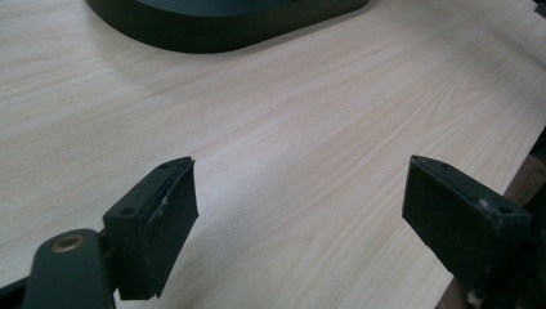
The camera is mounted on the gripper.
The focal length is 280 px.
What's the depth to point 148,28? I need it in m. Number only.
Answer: 0.174
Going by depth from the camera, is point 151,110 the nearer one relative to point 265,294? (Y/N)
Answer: N
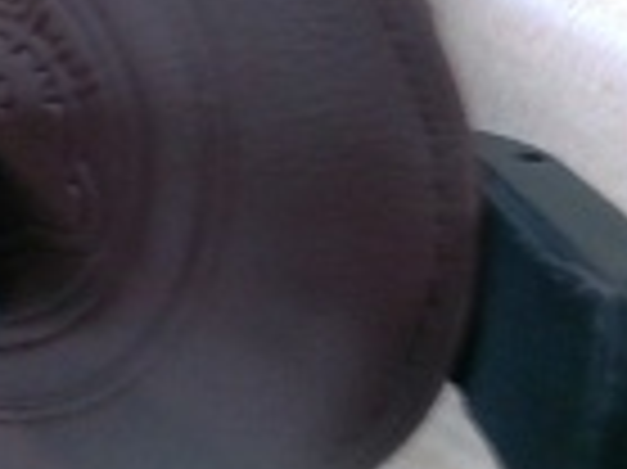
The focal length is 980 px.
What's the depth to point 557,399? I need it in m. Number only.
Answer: 0.080
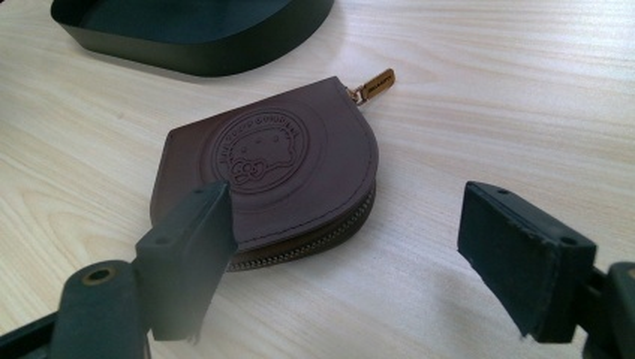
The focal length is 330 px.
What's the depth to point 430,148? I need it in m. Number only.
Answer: 0.162
